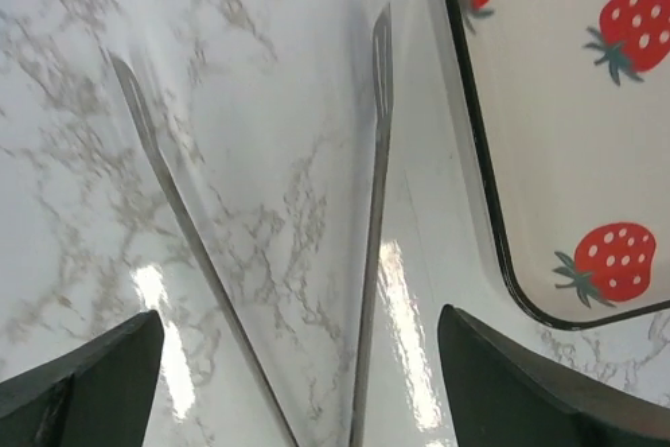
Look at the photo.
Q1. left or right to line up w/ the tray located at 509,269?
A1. right

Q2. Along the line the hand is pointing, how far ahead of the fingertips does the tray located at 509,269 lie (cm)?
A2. 10

